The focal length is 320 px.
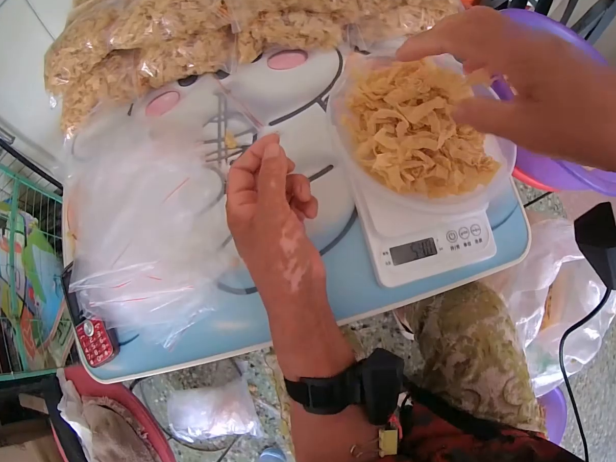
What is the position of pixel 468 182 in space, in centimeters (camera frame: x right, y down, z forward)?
(13.2, -4.3, 23.6)

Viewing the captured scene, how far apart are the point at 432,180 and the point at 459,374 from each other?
0.811 feet

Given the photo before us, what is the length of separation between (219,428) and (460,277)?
0.705 meters

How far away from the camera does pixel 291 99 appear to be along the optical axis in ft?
1.170

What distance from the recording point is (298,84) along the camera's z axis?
0.361 m

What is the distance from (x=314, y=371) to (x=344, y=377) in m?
0.027

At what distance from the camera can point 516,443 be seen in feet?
0.663

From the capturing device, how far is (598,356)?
27.45 inches

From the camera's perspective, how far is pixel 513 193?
0.324 m

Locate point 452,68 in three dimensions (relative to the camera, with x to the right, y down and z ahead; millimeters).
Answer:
(107, -132, 206)

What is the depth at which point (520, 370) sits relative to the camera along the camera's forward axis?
12.22 inches

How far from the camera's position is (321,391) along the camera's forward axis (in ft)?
0.789

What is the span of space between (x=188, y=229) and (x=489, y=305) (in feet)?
1.135

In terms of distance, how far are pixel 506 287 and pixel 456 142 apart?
346 millimetres

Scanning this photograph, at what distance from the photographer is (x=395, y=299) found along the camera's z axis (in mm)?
298

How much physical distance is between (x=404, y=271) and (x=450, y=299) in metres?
0.102

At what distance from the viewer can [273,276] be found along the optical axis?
22.6cm

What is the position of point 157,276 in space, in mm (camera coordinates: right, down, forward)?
(-156, 43, 294)
